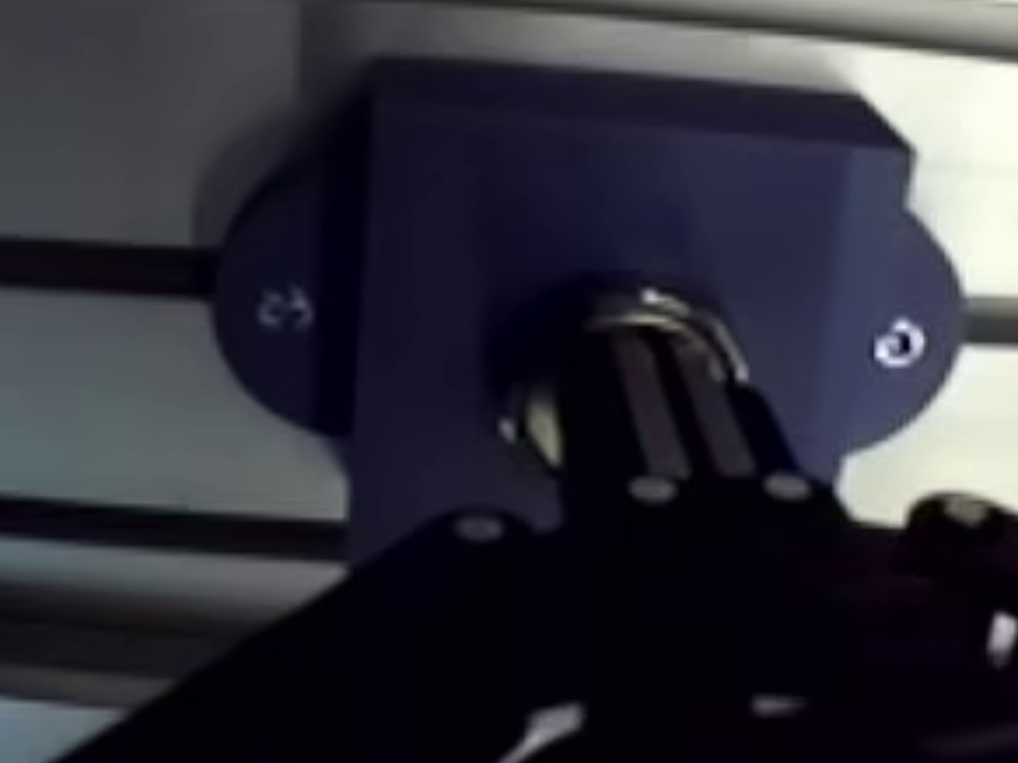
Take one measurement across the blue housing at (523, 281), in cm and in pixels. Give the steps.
Physical size ≈ 10.4 cm
Opposite edges: (214, 339), (909, 210)
Apparent size = √((909 - 214)² + (339 - 210)²) = 707 px
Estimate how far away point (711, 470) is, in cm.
14.4
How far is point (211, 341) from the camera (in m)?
0.21
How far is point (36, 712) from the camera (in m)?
0.23
